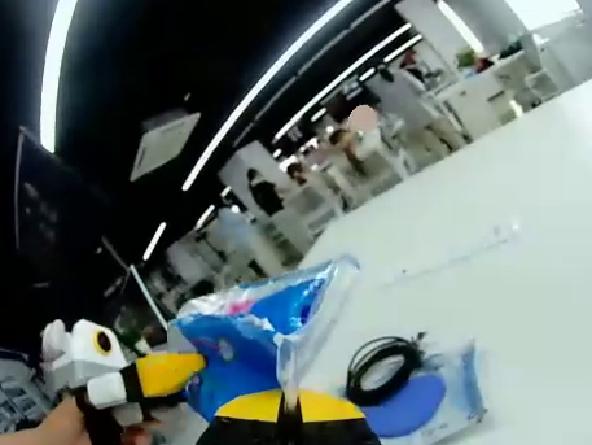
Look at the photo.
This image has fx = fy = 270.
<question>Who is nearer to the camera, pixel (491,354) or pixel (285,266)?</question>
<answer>pixel (491,354)</answer>
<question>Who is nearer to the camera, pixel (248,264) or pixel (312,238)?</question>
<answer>pixel (312,238)</answer>
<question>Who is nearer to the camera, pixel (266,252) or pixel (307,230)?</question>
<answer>pixel (307,230)</answer>
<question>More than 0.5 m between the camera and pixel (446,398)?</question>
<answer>no</answer>
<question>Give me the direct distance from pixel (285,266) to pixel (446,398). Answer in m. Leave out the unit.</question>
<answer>3.80</answer>
